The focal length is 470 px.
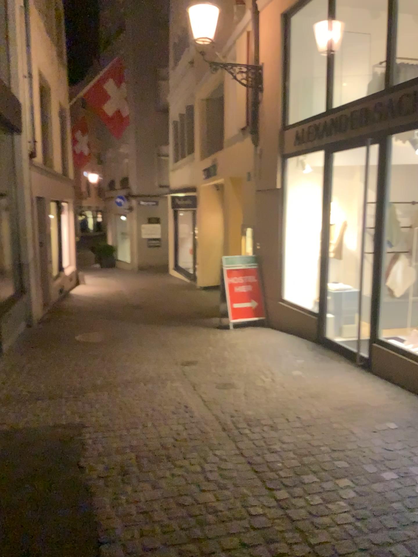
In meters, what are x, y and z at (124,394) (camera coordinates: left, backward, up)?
(0.80, -4.43, -1.15)

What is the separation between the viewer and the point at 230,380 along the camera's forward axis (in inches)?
189

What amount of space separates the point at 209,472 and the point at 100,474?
0.69 meters

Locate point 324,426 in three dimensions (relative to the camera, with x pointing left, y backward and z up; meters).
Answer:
(-0.91, -3.67, -1.21)

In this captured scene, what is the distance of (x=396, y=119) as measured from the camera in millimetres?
4633

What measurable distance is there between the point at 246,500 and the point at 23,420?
6.84ft

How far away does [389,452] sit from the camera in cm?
322

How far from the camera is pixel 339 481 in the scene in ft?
9.44

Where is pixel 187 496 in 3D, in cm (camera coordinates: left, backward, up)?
(12, -273, -131)

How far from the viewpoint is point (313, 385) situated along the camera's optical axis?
4613mm

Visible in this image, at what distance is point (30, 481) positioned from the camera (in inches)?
114

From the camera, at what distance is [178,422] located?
379 centimetres

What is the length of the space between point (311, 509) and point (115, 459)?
4.36ft

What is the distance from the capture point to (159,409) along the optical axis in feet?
13.3

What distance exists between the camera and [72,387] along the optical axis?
15.0ft
